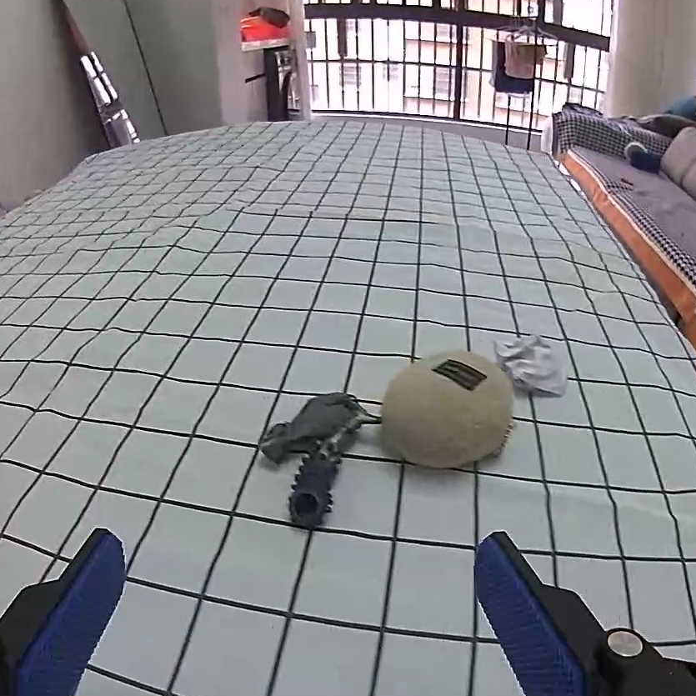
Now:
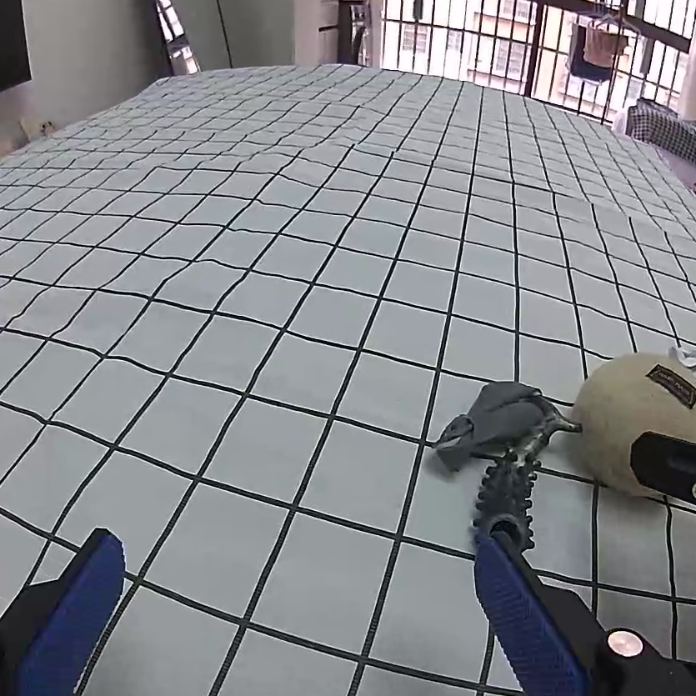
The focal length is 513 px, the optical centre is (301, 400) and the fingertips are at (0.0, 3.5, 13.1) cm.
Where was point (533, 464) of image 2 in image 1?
[335, 452]
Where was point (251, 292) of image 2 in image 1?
[142, 350]
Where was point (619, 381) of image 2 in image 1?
[410, 377]
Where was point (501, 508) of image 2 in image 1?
[303, 485]
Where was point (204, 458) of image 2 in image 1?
[101, 474]
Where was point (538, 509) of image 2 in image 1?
[347, 487]
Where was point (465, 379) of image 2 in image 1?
[300, 396]
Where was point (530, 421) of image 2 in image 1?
[339, 419]
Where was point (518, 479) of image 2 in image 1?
[321, 464]
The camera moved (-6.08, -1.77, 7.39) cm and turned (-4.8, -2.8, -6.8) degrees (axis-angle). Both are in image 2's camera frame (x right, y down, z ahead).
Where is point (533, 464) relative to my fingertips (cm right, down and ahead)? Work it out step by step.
In image 1: (335, 452)
Lens distortion: too large to triangulate
Depth ~ 18.2 cm
Right of the camera ~ 8.9 cm
Down from the camera ~ 2.5 cm
Offset = (right, down, depth) - fingertips = (8.9, 2.5, 18.2) - (0.0, 3.5, 13.1) = (8.9, -1.0, 5.1) cm
Between the fingers? no
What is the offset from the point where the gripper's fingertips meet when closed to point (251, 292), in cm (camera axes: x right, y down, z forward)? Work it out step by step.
In image 1: (142, 350)
Lens distortion: too large to triangulate
Depth ~ 27.7 cm
Right of the camera ~ -2.8 cm
Down from the camera ~ -6.0 cm
Offset = (right, down, depth) - fingertips = (-2.8, -6.0, 27.7) - (0.0, 3.5, 13.1) = (-2.8, -9.5, 14.6) cm
Between the fingers? no
